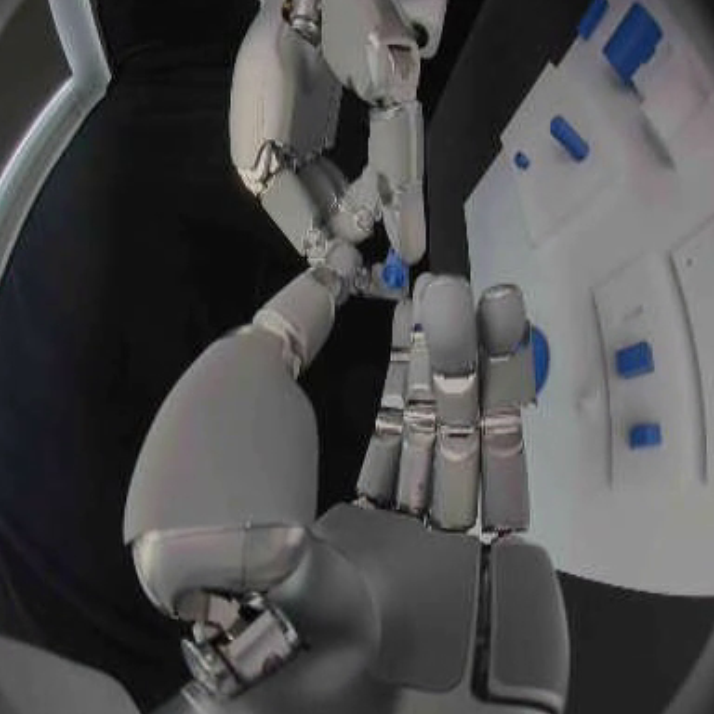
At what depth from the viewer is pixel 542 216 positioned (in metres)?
0.194

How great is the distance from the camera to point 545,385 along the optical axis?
0.184 metres

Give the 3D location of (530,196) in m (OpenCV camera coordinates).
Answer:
(0.182, -0.134, 0.206)

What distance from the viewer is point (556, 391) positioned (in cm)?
17.1

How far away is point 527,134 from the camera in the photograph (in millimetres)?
203

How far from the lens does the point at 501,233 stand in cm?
26.8

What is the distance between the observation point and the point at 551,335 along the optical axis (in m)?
0.185

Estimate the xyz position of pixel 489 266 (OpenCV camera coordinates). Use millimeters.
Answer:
(168, -91, 286)

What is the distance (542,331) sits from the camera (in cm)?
19.7

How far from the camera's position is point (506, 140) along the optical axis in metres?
0.240

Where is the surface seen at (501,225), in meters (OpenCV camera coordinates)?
(0.180, -0.130, 0.269)

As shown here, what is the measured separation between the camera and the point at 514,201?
243 mm

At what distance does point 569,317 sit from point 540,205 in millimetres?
98
